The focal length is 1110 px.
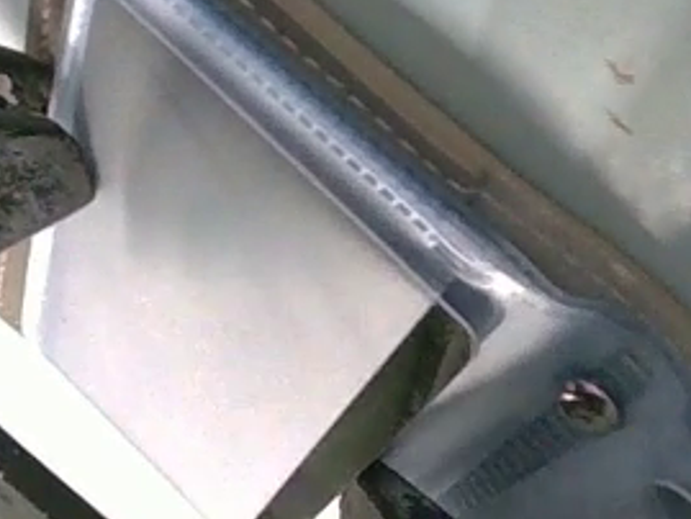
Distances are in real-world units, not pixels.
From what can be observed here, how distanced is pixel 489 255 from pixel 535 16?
22 millimetres

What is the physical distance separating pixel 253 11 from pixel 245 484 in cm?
7.5

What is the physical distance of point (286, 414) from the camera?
14.1 centimetres

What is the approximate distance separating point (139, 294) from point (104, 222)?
1.1 centimetres

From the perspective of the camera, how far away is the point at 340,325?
0.408 feet

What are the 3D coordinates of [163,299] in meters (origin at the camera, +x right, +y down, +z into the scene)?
(-0.025, 0.005, 0.146)

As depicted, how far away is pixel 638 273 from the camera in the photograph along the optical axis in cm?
10.5

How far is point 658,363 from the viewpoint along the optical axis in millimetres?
104

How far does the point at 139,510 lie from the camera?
21.9 centimetres

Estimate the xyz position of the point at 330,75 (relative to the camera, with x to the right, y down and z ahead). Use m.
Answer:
(-0.002, -0.018, 0.112)

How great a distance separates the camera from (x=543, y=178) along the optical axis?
0.349ft

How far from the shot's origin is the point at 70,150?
0.424ft

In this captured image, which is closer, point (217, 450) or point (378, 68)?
point (378, 68)

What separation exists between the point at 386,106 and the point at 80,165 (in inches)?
1.65

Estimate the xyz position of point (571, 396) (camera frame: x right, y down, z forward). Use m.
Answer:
(0.021, 0.013, 0.110)

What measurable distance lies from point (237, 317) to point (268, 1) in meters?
0.042

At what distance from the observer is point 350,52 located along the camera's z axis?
110mm

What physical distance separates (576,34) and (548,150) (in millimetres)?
12

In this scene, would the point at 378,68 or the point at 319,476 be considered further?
the point at 319,476

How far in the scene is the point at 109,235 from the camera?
14.7 centimetres
